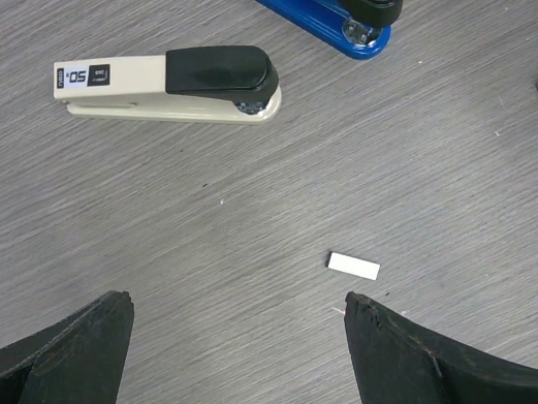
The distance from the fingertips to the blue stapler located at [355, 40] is 22 centimetres.
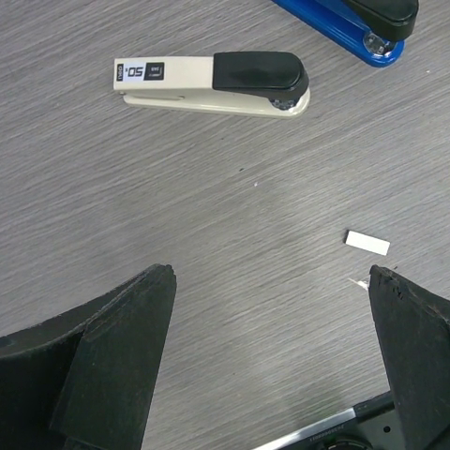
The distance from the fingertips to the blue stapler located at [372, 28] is 21 centimetres.
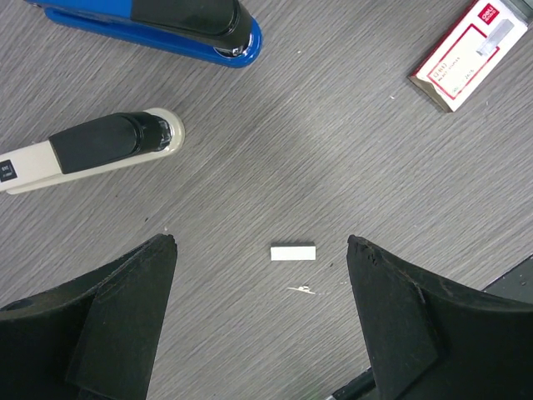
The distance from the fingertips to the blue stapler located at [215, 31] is 12 centimetres.
